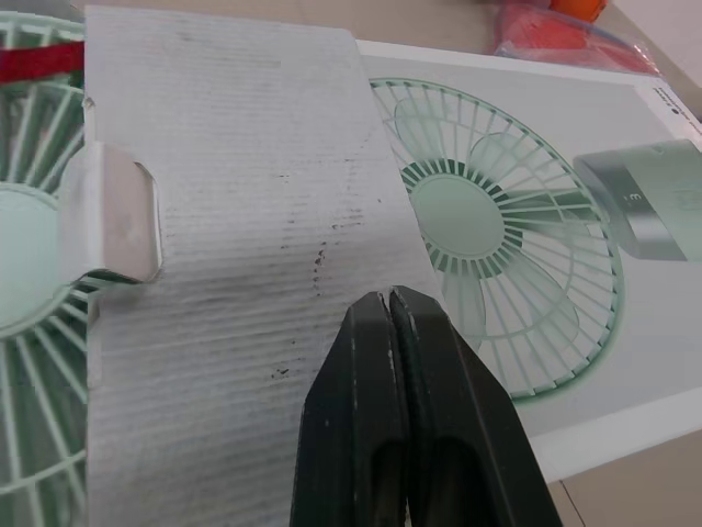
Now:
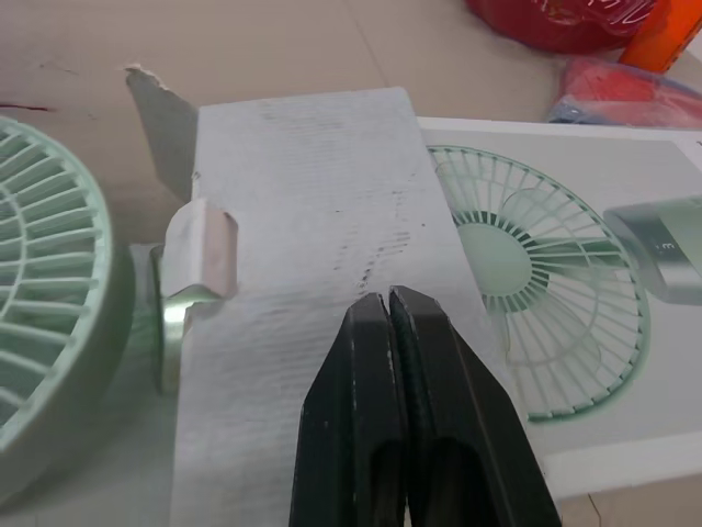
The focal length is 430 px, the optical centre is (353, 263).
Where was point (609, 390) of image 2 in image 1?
[588, 359]
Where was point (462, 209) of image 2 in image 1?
[427, 157]
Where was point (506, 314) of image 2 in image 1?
[480, 281]
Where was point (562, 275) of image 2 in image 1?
[536, 232]
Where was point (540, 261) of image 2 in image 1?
[512, 218]
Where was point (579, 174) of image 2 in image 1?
[547, 117]
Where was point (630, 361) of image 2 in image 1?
[607, 326]
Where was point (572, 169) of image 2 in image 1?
[539, 112]
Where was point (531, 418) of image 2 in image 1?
[512, 399]
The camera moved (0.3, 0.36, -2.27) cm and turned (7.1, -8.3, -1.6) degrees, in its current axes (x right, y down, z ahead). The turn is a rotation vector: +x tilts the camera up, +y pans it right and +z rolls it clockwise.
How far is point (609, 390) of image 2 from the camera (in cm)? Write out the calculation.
Same point in image 1: (588, 359)
Lens distortion: small
Without the rotation = (588, 359) rotated by (-7.1, 8.3, 1.6) degrees = (684, 438)
Shift in x = 684 - 609 = 75 px
Pixels from centre = 684 - 353 = 331 px
Depth = (focal length · move right - pixels from centre · move ahead) / shift = (430 · 0.3 - 331 · (-2.27)) / 75 = (129 - (-751.37)) / 75 = 880.37 / 75 = 11.7 cm
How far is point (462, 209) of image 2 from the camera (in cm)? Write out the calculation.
Same point in image 1: (427, 157)
Lens distortion: small
Without the rotation = (427, 157) rotated by (-7.1, 8.3, 1.6) degrees = (493, 212)
Shift in x = 493 - 462 = 31 px
Pixels from centre = 493 - 353 = 140 px
Depth = (focal length · move right - pixels from centre · move ahead) / shift = (430 · 0.3 - 140 · (-2.27)) / 31 = (129 - (-317.8)) / 31 = 446.8 / 31 = 14.4 cm
